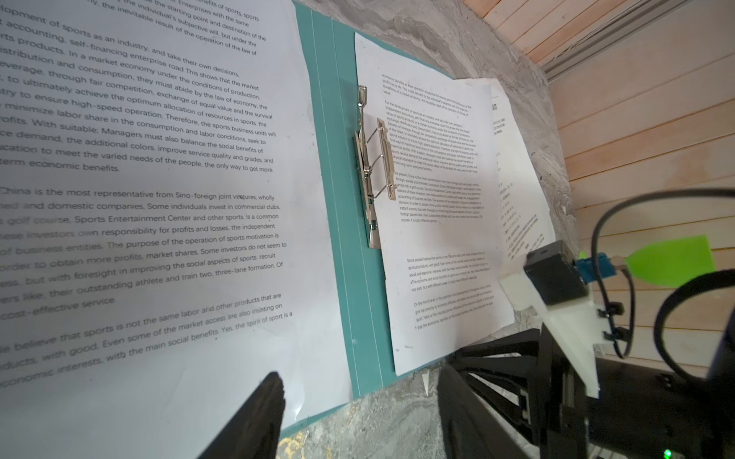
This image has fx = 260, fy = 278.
Q1. The gripper should back off from the teal folder @ (327, 37); which way should it move sideways?
A1. right

Q2. How far should the teal folder @ (327, 37) move left/right, up/down and forward/back, in the camera's frame, to reach where the metal clip @ (361, 144) is? Use millimeters.
A2. right by 30 mm, down by 93 mm, back by 3 mm

